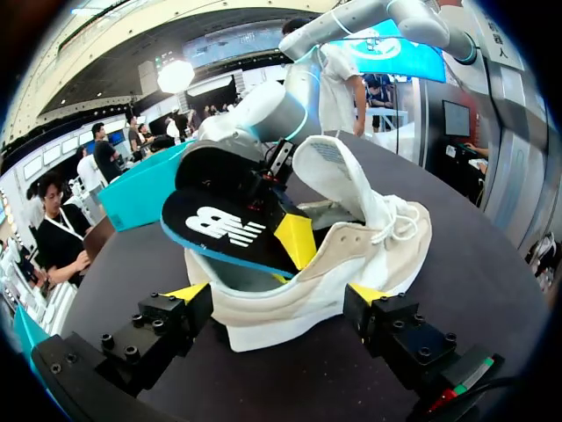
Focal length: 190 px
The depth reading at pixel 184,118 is 306.4 centimetres.
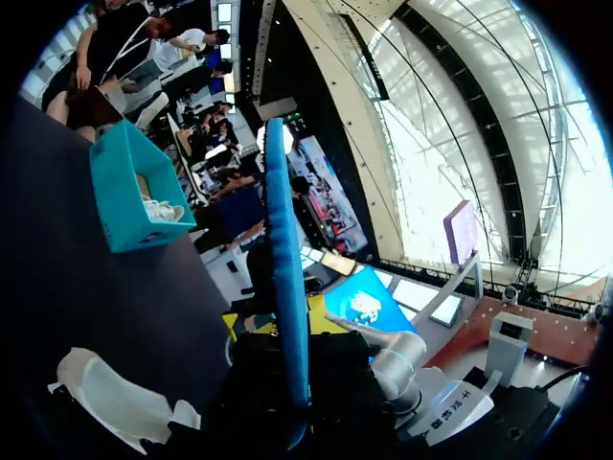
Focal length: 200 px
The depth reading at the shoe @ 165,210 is 49.5 centimetres.
